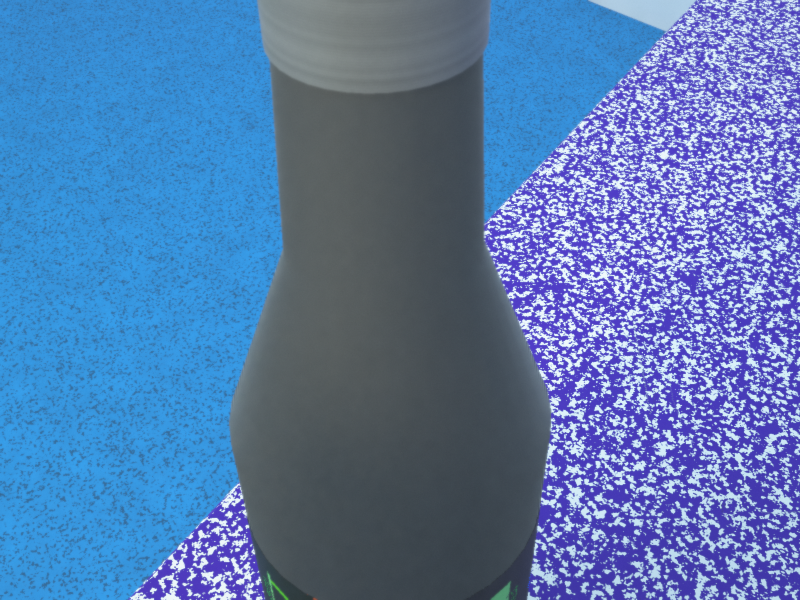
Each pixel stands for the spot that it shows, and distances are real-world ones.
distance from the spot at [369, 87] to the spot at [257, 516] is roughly 8.9 cm
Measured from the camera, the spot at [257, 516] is 17.3 cm away.
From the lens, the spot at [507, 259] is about 41.9 cm away.
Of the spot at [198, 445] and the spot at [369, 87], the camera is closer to the spot at [369, 87].
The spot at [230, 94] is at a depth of 230.7 cm.
